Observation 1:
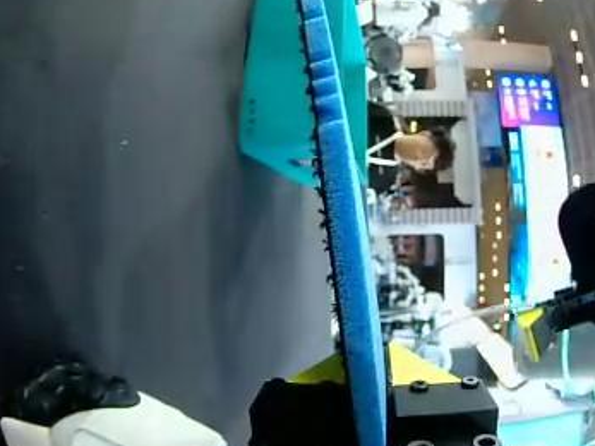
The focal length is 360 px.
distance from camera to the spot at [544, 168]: 5.41 m
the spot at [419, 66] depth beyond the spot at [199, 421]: 5.30 m
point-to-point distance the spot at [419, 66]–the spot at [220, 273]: 6.30 m
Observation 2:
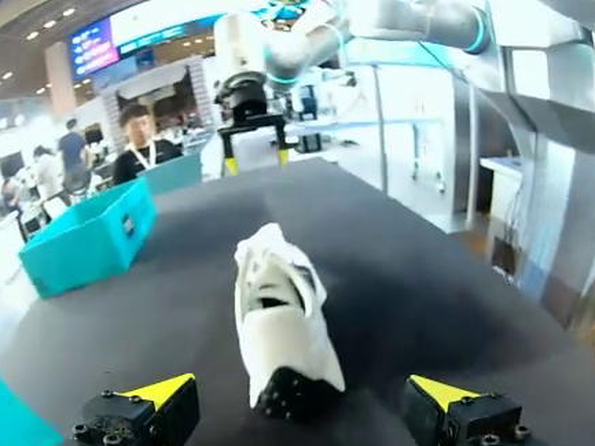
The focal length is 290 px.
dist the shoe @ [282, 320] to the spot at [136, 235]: 0.61 m
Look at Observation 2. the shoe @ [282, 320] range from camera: 0.20 m
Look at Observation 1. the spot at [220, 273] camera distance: 0.42 m
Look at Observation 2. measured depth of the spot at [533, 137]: 0.52 m
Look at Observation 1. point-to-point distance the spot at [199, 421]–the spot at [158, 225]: 0.21 m
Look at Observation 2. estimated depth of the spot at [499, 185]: 1.04 m
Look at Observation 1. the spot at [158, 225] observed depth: 0.31 m
